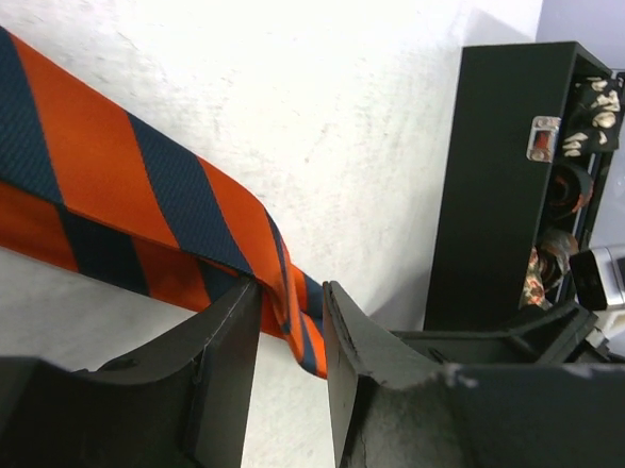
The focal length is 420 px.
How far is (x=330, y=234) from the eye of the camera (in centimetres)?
23.9

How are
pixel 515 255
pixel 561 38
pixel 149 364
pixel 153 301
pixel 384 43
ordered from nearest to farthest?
1. pixel 149 364
2. pixel 153 301
3. pixel 384 43
4. pixel 515 255
5. pixel 561 38

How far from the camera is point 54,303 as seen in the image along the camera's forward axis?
0.127 meters

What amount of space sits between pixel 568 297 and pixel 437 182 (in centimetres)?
31.0

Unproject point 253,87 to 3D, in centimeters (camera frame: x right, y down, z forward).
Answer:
(-2.4, -6.0, 17.1)

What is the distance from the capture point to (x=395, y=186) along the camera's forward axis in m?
0.287

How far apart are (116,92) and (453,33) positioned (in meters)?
0.260

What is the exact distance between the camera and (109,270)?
134mm

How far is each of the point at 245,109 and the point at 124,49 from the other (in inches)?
2.09

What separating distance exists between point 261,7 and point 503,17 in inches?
11.91

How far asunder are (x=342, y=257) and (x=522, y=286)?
6.50 inches

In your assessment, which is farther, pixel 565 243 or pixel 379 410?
pixel 565 243

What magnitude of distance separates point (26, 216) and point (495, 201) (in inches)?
12.14

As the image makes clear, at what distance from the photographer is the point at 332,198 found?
0.760ft

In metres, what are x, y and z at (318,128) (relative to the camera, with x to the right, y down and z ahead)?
(0.003, -0.053, 0.209)

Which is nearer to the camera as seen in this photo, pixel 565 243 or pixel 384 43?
pixel 384 43

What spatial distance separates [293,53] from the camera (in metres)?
0.183

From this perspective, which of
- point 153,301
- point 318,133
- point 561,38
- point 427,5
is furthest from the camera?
point 561,38

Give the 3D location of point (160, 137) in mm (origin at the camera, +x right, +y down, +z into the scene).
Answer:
(-49, -31, 133)

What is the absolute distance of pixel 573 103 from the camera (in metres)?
0.422

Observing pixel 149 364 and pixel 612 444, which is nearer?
pixel 612 444

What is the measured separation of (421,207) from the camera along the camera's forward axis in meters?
0.329

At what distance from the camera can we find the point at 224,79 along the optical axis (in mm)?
158
